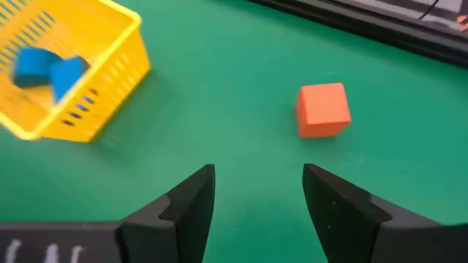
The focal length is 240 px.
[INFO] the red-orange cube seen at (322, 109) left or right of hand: Right
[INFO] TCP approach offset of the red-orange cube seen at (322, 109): 0.065 m
